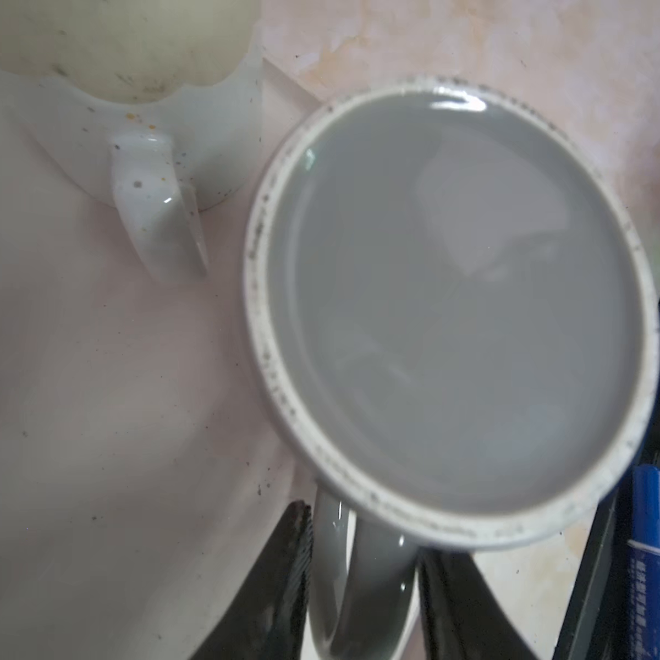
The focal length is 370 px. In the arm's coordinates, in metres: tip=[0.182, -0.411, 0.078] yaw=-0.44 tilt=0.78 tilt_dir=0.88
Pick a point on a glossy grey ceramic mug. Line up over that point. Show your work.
Glossy grey ceramic mug: pixel (406, 163)
Going straight down, the gripper lands at: (320, 489)
Gap right in the picture ≈ -0.003 m
Gap up in the picture ≈ 0.064 m
Picture right, in the arm's axes = (cos(yaw), sin(yaw)) = (cos(-0.44), sin(-0.44)) = (0.905, -0.426)
Picture up, in the arm's axes = (-sin(yaw), cos(yaw)) = (0.426, 0.905)
Move = gap right · picture right + gap up · picture up = -0.003 · (0.905, -0.426) + 0.064 · (0.426, 0.905) = (0.025, 0.059) m
Goal = tip + move = (0.182, -0.411) + (0.025, 0.059) = (0.207, -0.352) m
Length of the move = √(0.025² + 0.059²) = 0.064 m
Lined up to begin with (within 0.02 m)? 0.064 ≥ 0.02, so no
